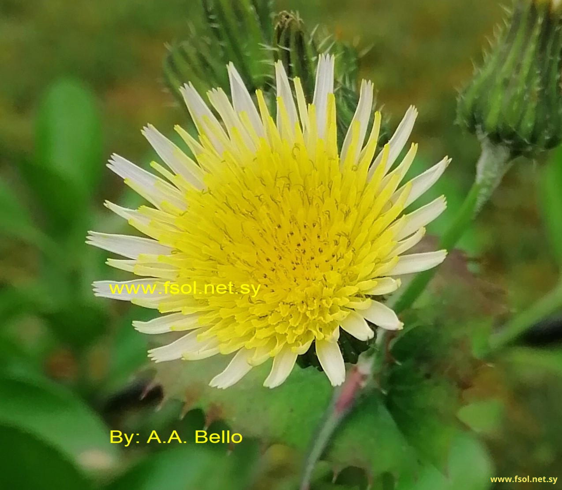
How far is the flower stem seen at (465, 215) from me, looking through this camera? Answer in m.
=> 0.070
